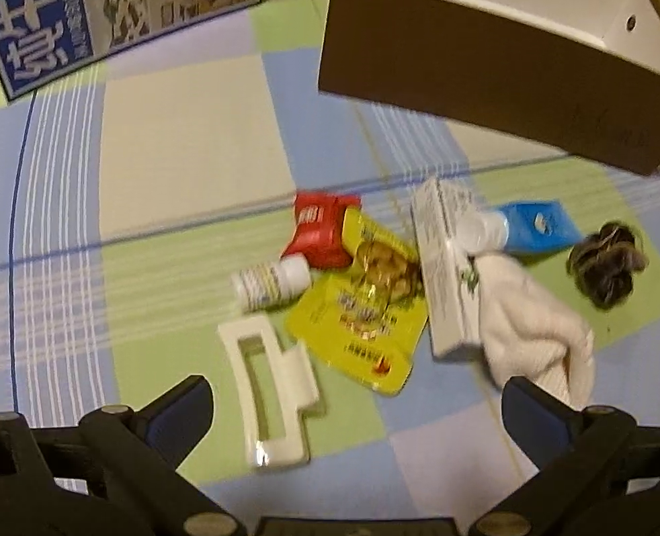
Input: How far away from the viewer does the yellow snack pouch at (363, 316) sit?
Output: 31.2 cm.
Input: I need the actual distance from the dark furry ball at (605, 261) to the small white bottle at (270, 281), not the on-screen one.
Output: 23.2 cm.
Input: In this image, which is closer: the dark furry ball at (605, 261) or the white sock at (531, 336)?
Output: The white sock.
